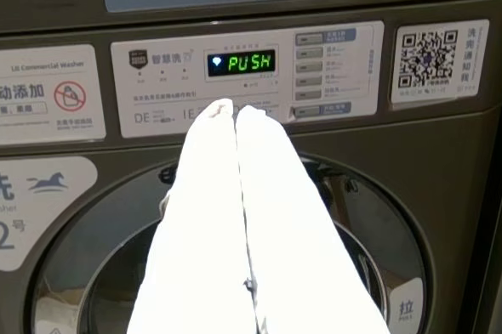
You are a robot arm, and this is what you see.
To pick up the QR sticker @ (442, 49), how wide is it across, in mm?
Answer:
100
At what distance from the camera does the QR sticker @ (442, 49) appear, in mm?
Answer:
598
